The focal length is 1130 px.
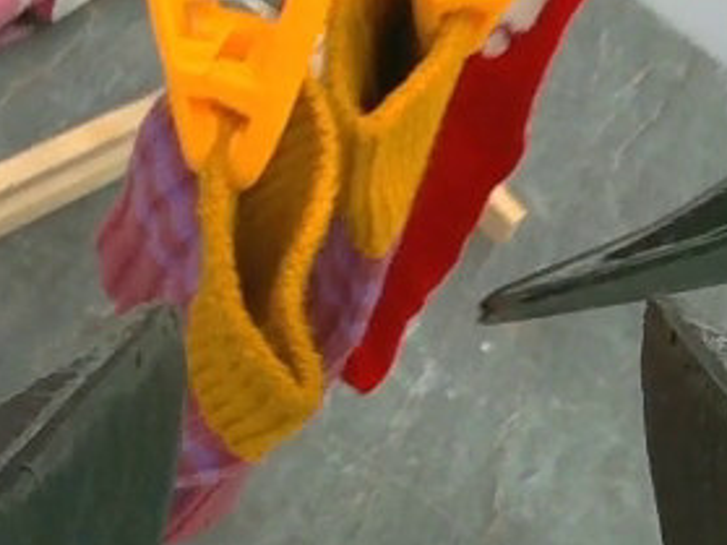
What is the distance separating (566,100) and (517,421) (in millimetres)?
207

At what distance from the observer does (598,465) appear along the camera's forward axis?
53.8 cm

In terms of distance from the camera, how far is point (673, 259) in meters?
0.215

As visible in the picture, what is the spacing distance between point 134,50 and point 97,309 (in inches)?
5.85

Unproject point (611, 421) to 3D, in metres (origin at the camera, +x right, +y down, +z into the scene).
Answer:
(0.122, 0.072, 0.552)

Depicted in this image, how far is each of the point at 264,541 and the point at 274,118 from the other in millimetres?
339

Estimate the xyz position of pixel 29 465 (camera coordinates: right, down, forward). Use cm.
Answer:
(-2.7, 1.5, 9.3)

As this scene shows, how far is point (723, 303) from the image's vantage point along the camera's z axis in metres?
0.605

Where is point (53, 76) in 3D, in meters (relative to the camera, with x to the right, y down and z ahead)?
(-0.153, -0.097, 0.561)

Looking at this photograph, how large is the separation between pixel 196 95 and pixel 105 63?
1.391 ft

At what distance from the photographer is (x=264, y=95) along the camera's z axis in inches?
6.61

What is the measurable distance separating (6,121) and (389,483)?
249 mm

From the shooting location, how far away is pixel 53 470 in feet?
0.319

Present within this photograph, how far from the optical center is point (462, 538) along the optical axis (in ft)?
1.654

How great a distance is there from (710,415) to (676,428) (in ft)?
0.047

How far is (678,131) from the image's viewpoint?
0.658m

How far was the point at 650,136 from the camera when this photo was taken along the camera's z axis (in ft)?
2.135

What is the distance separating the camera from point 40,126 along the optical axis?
0.547 meters
